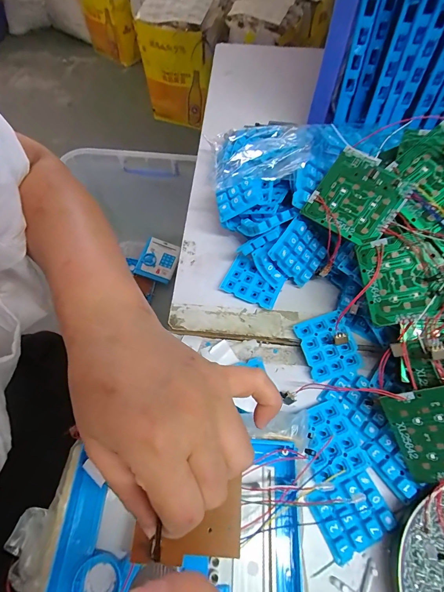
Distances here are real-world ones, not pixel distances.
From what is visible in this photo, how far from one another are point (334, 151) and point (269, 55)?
0.432 meters

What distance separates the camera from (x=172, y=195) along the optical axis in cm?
101.5

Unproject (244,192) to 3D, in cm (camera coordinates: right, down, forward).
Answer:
(2.3, -10.5, 31.0)

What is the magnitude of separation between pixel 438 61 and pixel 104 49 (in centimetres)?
204.7

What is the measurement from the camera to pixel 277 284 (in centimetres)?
32.2

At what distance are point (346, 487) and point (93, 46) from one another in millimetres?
2391

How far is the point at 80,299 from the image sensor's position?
19.1cm

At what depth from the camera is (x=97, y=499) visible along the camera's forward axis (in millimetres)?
223

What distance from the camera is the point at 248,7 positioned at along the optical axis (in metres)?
1.155

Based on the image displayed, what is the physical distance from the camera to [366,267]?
0.879 ft

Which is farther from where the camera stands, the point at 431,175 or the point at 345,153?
the point at 345,153

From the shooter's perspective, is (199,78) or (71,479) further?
(199,78)

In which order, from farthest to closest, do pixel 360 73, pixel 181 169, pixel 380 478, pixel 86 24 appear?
pixel 86 24 > pixel 181 169 > pixel 360 73 > pixel 380 478

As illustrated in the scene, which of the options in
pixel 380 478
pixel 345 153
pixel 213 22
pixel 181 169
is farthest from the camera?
pixel 213 22

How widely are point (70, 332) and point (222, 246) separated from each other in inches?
8.52

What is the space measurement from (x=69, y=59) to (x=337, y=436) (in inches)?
96.94

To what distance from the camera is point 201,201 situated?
399mm

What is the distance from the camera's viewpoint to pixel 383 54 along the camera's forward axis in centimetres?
37.7

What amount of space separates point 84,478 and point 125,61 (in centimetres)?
211.1

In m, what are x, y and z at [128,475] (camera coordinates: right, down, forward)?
(-0.050, 0.097, 0.165)

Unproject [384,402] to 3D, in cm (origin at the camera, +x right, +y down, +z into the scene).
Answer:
(13.4, 8.8, 25.3)

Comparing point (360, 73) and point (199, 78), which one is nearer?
point (360, 73)

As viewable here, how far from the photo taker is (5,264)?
25.5 cm
